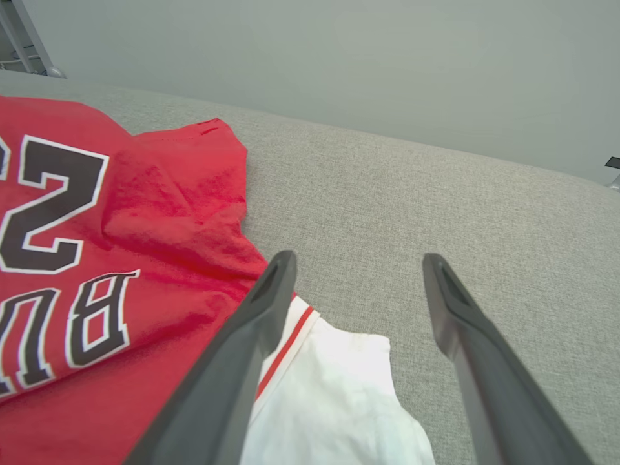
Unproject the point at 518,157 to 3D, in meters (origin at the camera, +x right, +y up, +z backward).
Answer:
(0.388, 0.139, -0.546)

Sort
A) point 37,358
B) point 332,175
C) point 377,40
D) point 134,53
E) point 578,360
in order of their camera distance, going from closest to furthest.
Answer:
point 37,358 < point 578,360 < point 332,175 < point 377,40 < point 134,53

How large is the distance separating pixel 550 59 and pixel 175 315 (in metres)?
0.58

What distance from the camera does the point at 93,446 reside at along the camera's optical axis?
0.15 metres

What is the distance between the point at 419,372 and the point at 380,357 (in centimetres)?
2.5

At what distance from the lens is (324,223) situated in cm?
24.8

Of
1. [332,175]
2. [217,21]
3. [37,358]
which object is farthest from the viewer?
[217,21]

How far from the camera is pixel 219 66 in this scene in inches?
23.77

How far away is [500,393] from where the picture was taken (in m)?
0.06

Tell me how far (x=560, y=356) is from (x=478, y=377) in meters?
0.18

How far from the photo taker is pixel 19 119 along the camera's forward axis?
7.88 inches

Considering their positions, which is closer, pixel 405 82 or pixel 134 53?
pixel 405 82

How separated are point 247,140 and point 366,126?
334 millimetres

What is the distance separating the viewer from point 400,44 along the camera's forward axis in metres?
0.48

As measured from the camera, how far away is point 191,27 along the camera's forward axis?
1.860 ft

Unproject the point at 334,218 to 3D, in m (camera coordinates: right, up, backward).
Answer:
(0.020, 0.011, -0.252)

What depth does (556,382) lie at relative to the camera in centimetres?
17.0

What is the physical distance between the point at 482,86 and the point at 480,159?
0.708 ft

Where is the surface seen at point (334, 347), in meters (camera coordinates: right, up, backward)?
(0.014, -0.063, -0.172)

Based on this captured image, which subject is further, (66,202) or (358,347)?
(66,202)

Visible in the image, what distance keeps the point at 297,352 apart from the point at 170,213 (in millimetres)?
123

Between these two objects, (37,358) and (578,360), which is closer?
(37,358)

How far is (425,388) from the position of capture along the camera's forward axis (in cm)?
16.7
